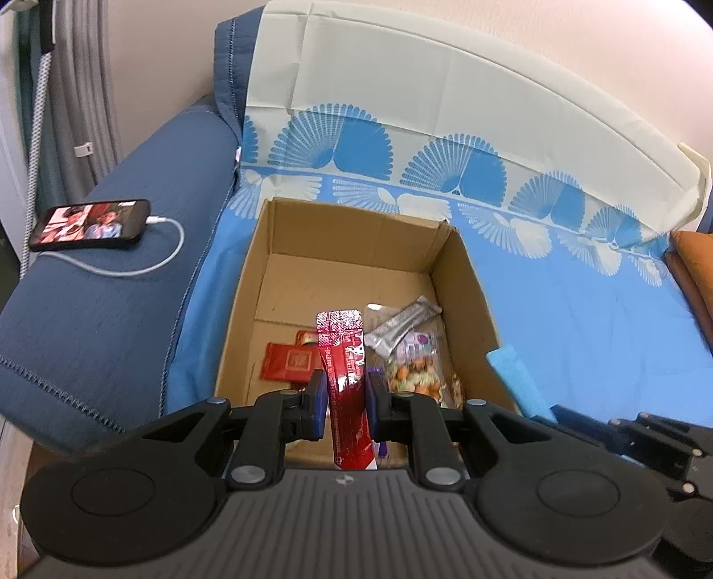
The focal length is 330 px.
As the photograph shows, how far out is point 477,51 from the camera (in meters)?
0.52

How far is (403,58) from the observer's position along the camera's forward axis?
54.0 centimetres

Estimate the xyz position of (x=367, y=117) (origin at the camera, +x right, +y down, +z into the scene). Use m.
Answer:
(0.042, -0.375, 0.618)

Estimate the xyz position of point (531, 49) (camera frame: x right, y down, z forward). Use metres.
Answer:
(0.482, -0.651, 0.584)

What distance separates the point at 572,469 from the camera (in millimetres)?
52

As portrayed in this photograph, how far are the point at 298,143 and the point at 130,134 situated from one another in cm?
60.7

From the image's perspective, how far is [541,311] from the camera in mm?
560

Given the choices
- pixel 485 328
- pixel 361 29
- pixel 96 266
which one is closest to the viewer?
pixel 96 266

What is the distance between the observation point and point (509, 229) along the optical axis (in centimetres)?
72.2

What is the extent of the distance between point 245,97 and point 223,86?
0.182 ft

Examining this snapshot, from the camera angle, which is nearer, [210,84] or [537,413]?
[537,413]

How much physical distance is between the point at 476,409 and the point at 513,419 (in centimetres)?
1.3

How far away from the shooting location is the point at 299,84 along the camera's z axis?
0.56 metres

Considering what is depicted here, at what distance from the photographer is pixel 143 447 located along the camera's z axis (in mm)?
61

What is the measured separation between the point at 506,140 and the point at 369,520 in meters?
0.81

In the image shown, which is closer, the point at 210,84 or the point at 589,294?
the point at 589,294

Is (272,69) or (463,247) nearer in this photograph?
(463,247)

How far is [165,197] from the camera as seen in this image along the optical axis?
38.3 centimetres

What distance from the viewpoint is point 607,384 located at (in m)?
0.46

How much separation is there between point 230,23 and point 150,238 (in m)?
0.51

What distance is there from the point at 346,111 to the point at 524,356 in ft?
1.89

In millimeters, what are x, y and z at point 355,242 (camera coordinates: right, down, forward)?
(11, -82, 491)

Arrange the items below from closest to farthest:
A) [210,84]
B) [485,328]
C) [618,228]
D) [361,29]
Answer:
1. [485,328]
2. [361,29]
3. [210,84]
4. [618,228]
